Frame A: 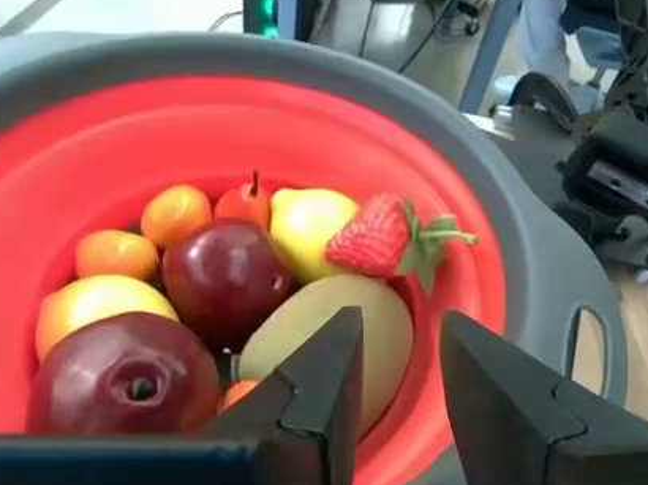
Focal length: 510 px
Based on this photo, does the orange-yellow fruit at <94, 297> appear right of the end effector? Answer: no
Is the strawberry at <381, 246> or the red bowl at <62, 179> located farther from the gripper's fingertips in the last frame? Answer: the red bowl
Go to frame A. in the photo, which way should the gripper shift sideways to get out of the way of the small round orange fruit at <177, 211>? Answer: right
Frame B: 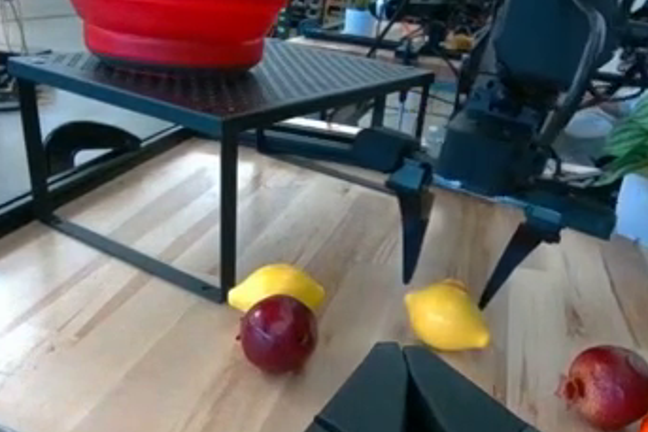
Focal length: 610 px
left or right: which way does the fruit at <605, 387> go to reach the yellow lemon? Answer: left
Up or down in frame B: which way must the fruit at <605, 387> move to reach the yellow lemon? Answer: up
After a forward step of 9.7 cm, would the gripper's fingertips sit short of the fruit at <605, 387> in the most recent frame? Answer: yes
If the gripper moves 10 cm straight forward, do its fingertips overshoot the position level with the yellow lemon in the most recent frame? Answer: no
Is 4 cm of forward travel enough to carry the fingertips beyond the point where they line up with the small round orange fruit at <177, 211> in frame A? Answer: no
